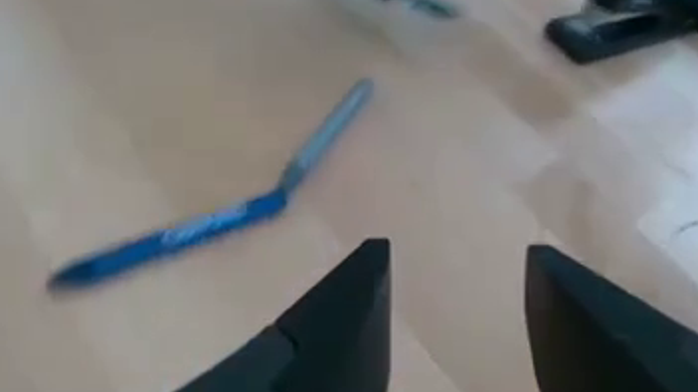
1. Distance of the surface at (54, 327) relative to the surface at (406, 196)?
around 14.2cm
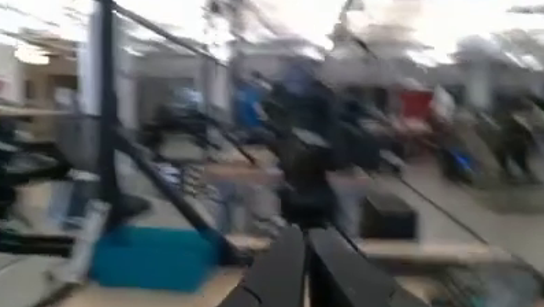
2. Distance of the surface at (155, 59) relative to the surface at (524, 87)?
around 386.7cm
